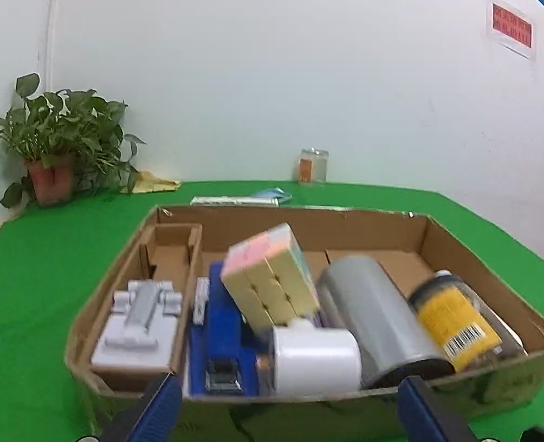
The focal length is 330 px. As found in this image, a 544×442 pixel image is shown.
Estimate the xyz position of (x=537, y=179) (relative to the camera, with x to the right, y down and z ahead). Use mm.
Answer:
(1114, -244, 1088)

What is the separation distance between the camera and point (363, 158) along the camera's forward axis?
3.349ft

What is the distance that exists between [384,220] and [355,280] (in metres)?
0.243

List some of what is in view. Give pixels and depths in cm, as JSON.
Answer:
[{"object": "box", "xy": [491, 388], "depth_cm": 19.7}, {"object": "blue stapler", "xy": [220, 339], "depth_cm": 21.9}]

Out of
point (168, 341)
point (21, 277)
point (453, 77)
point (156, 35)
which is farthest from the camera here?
point (453, 77)

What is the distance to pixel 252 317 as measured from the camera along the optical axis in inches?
9.55

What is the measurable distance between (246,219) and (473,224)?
62.6 cm

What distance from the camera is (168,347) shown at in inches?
8.70

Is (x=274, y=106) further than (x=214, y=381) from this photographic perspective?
Yes

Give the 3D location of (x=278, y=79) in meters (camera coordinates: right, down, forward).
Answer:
(0.016, -0.417, 0.916)

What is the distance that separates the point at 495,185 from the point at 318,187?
741 mm

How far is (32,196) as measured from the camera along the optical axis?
0.782 m

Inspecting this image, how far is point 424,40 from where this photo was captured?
0.889 metres

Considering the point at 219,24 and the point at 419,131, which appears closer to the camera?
the point at 219,24

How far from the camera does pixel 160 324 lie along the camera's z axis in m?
0.246

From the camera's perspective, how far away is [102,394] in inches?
6.41

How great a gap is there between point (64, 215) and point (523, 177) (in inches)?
61.94

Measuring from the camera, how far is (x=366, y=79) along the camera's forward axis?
36.70 inches
